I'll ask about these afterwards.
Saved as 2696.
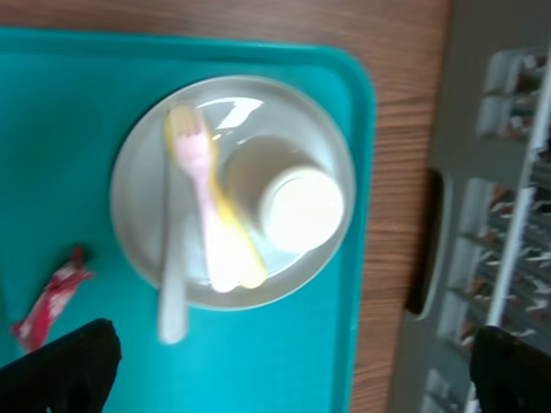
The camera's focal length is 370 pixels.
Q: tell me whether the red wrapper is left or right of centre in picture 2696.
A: left
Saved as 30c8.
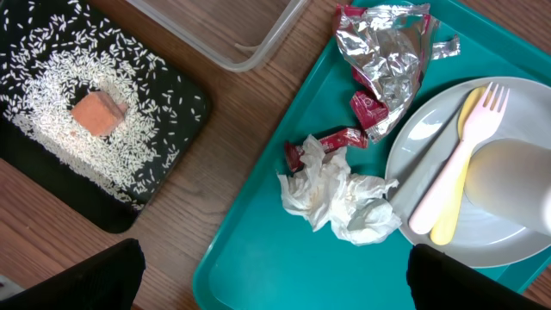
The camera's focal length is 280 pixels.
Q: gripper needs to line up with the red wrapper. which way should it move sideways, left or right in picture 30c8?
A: right
